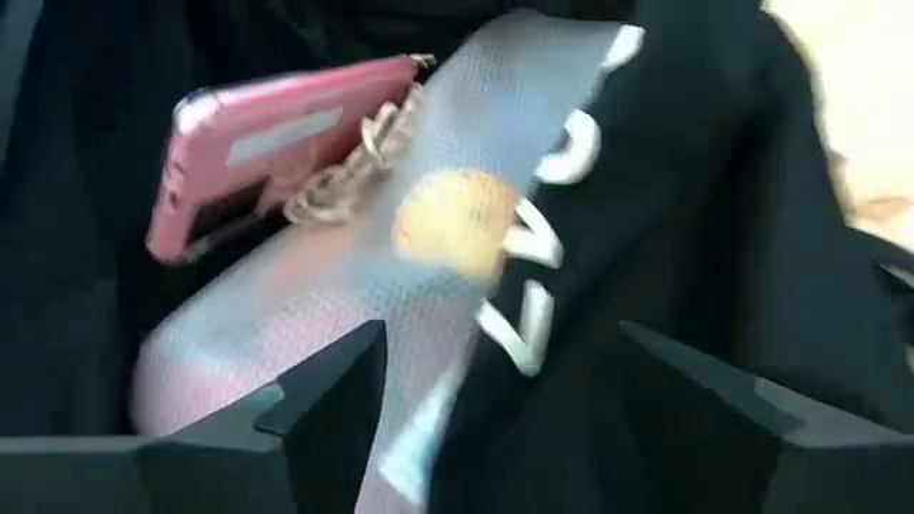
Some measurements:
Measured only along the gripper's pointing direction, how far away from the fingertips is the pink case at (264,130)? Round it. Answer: 0.08 m
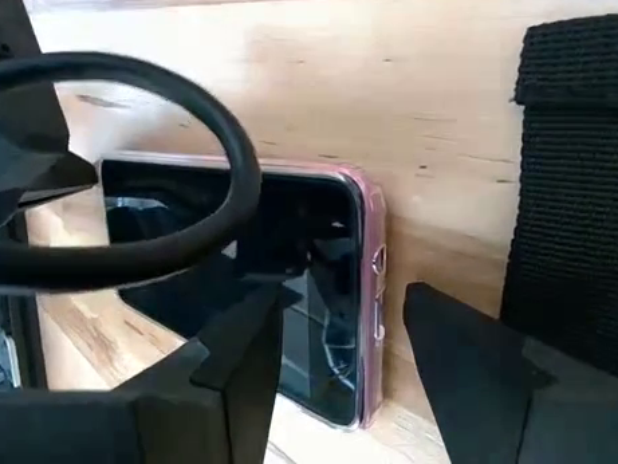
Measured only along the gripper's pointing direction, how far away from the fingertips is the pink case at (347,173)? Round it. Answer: 0.01 m
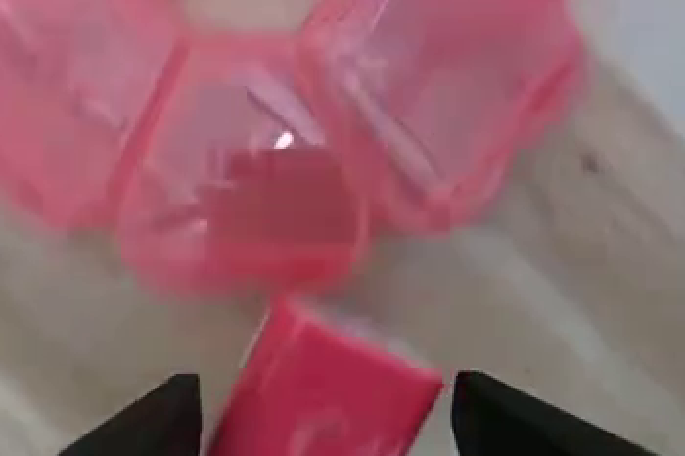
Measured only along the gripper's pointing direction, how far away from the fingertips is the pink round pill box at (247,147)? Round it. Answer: 0.02 m
